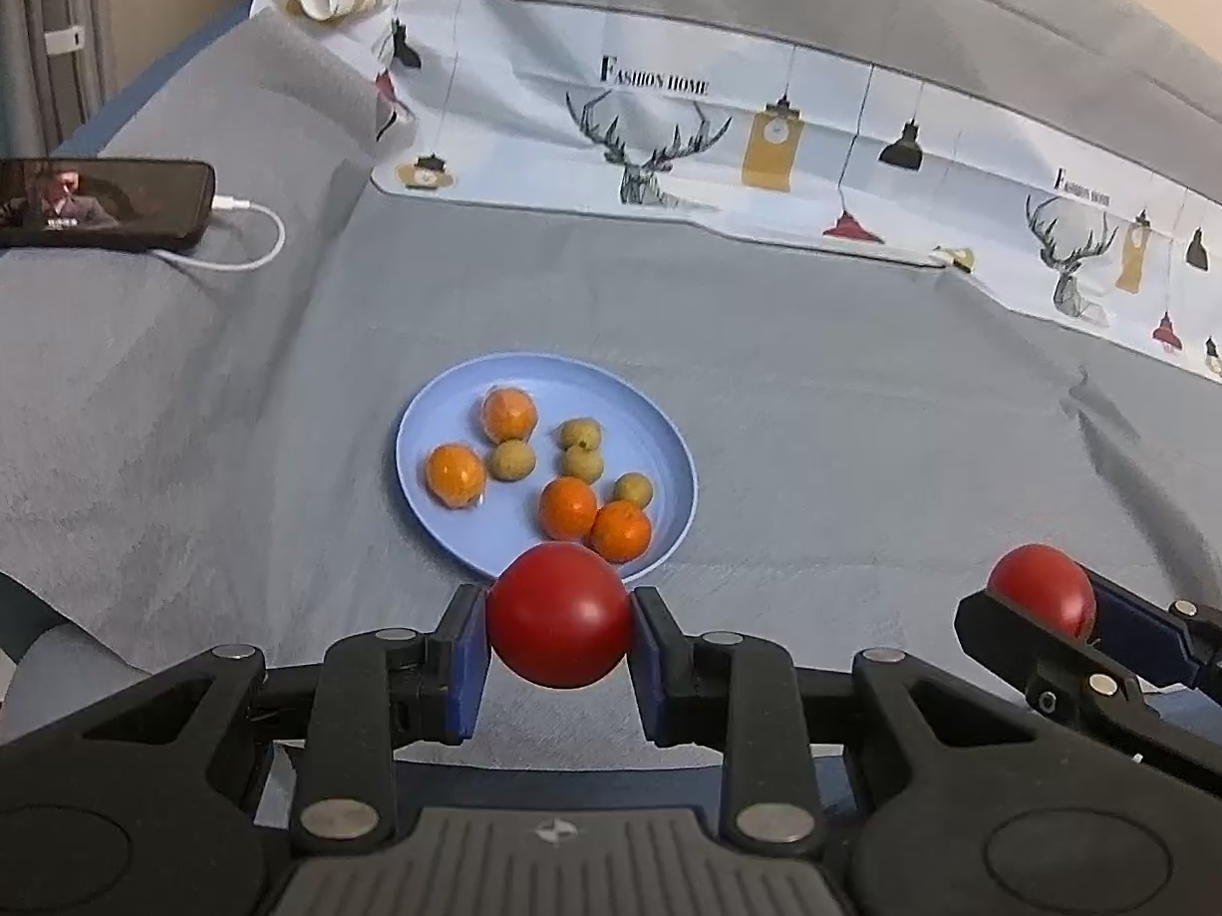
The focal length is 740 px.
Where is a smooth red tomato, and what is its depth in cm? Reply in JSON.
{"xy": [559, 616], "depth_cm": 13.0}
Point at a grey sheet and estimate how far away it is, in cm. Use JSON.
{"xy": [883, 437], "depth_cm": 59.1}
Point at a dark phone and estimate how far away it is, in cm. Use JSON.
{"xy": [81, 202], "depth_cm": 33.3}
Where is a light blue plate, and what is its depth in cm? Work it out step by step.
Location: (425, 447)
Edge pixels: (394, 463), (694, 467)
Span in the image = sqrt((694 - 394)**2 + (467 - 463)**2) = 300 px
Real span ~ 19.9 cm
Depth = focal length * real span / span in the image = 740 * 19.9 / 300 = 49.1 cm
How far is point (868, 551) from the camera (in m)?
0.504
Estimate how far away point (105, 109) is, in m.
0.429
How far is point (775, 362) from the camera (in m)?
0.628
